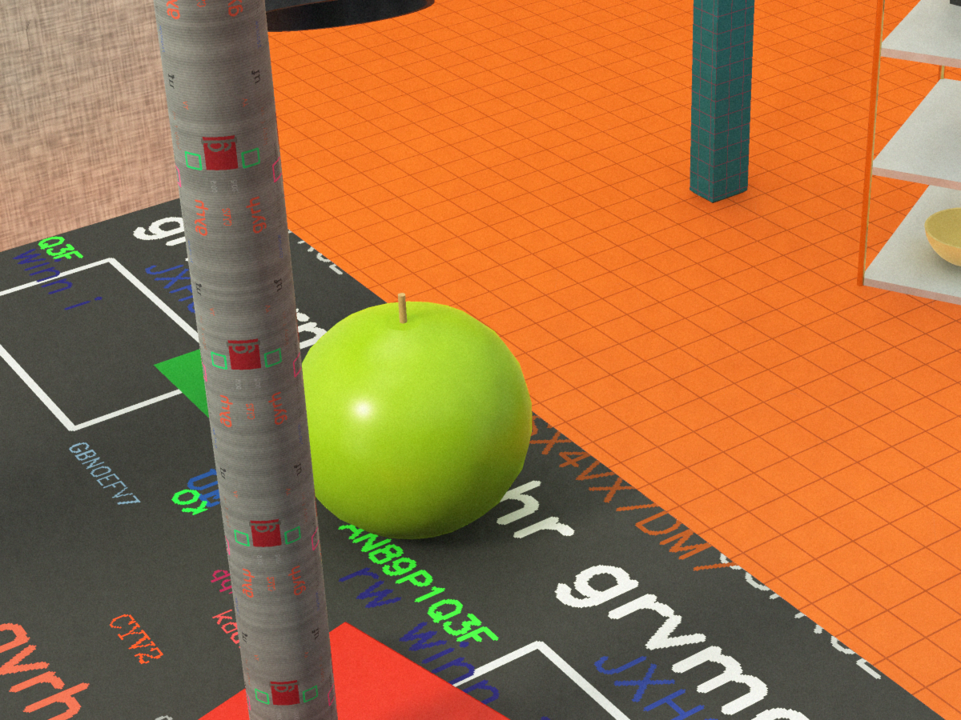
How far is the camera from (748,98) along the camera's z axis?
237.1 centimetres

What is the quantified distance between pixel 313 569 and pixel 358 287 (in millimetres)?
341

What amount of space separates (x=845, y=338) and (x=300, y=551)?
1.702 meters

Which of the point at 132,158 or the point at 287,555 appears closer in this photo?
the point at 287,555

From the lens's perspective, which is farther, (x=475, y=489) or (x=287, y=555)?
(x=475, y=489)

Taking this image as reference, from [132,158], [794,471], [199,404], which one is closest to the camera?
[199,404]

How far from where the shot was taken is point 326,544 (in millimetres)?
655

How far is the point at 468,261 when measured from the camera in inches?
90.92

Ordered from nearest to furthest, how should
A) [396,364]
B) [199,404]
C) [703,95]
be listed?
[396,364], [199,404], [703,95]

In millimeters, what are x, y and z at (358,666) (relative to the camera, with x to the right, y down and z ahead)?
(-37, 93, 576)

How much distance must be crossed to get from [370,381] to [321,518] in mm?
77

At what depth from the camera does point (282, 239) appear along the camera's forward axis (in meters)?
0.436

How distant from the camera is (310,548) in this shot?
47.9 centimetres

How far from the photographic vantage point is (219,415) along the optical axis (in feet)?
1.494

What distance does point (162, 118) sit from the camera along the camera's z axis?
96.4cm

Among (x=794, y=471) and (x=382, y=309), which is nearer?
(x=382, y=309)

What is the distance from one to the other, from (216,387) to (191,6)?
0.096 meters

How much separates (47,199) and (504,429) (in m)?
0.406

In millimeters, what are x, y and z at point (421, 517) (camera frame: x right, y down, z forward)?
(-19, 52, 623)

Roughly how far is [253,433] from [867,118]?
2.279 m

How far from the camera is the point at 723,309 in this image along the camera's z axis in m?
2.184

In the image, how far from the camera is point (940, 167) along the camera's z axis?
2132 mm

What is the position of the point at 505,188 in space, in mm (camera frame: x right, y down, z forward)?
(33, -225, 2480)
